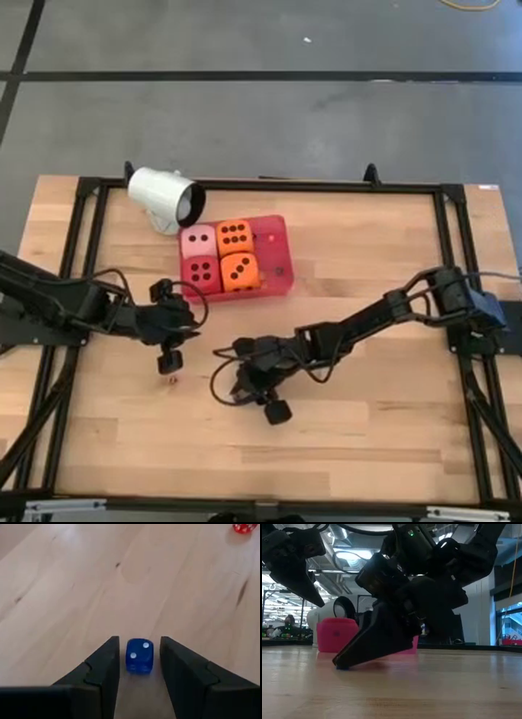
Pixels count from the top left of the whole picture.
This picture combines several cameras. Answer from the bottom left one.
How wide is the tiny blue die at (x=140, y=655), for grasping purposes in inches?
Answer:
0.5 in
